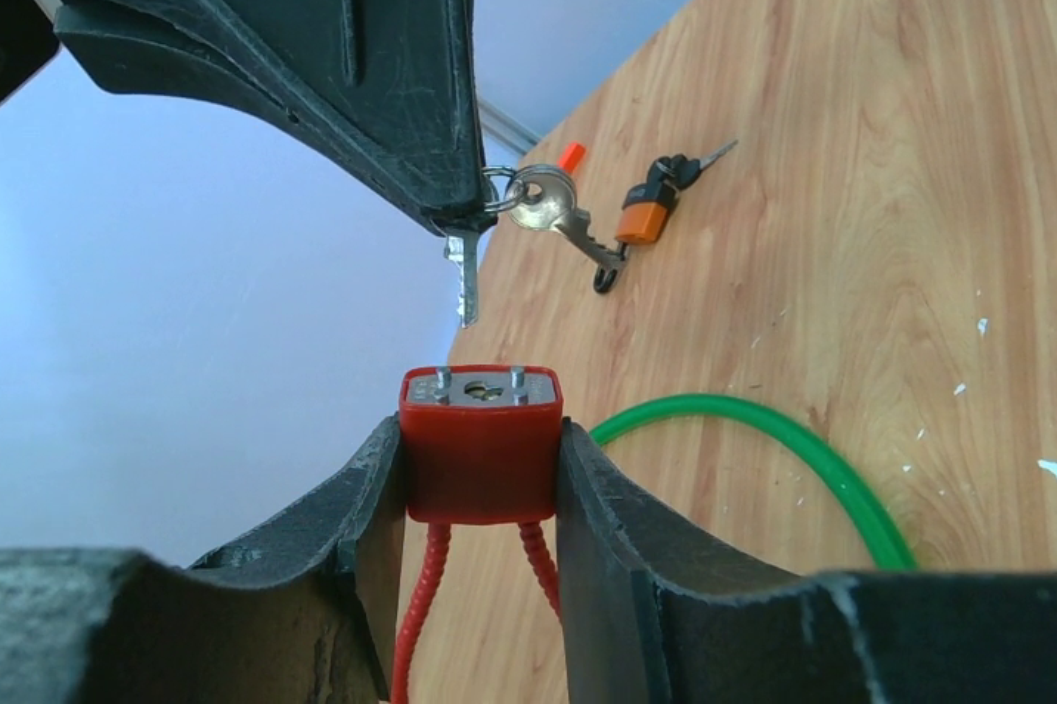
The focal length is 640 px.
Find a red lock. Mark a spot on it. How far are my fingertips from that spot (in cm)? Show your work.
Where the fingertips would meet: pixel (488, 430), depth ≈ 14.9 cm
Red lock: pixel (480, 409), depth ≈ 12.5 cm
Forward = object depth - fingertip depth = 12.5 - 14.9 = -2.4 cm
Right of the fingertips ≈ -0.1 cm
Down from the fingertips ≈ -0.7 cm
Straight-line distance = sqrt(forward^2 + right^2 + down^2) = sqrt((-2.4)^2 + (-0.1)^2 + (-0.7)^2) = 2.5 cm
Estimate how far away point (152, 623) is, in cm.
3.4
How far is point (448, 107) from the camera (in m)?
0.127
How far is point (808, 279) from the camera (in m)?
0.326
